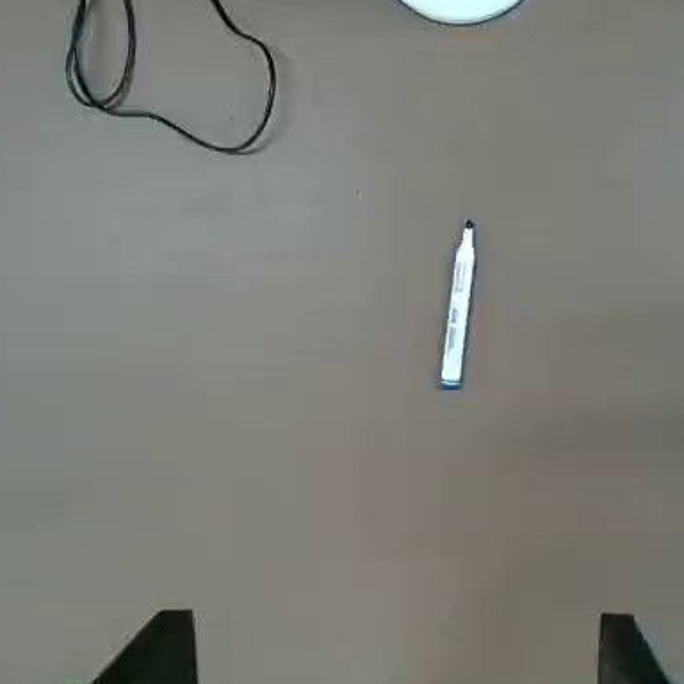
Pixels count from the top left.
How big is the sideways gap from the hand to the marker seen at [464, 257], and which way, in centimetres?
2.2 cm to the right
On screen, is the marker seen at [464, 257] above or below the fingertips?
above
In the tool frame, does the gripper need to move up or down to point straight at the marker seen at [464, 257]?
up
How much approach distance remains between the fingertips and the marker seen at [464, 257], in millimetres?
421 mm
